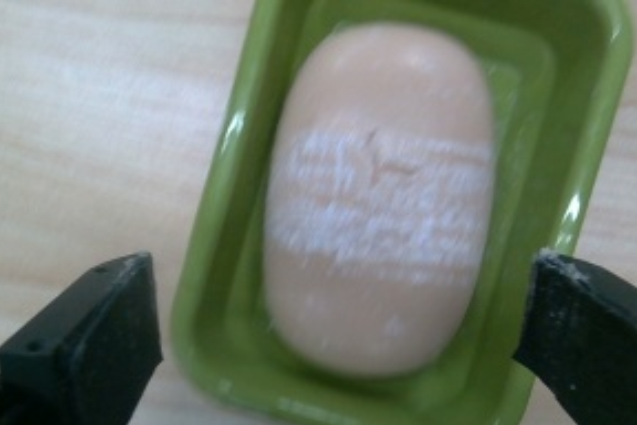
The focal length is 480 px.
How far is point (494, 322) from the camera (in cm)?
13.0
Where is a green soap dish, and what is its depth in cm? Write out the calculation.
Location: (439, 415)
Endpoints: (218, 146), (574, 245)
Size in the image = √((574 - 218)² + (245 - 146)²) = 370 px
True size ≈ 9.0 cm
Distance from the camera = focal length · true size / size in the image = 480 · 9.0 / 370 = 11.7 cm
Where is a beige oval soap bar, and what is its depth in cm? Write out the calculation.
Location: (377, 206)
Endpoints: (271, 185), (490, 214)
Size in the image = √((490 - 271)² + (214 - 185)²) = 221 px
True size ≈ 5.5 cm
Distance from the camera = focal length · true size / size in the image = 480 · 5.5 / 221 = 11.9 cm
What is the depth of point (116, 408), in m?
0.080
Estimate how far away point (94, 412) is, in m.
0.072
